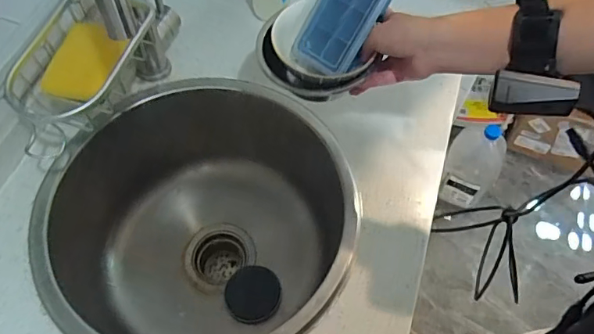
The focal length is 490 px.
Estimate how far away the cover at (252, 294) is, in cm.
73.8
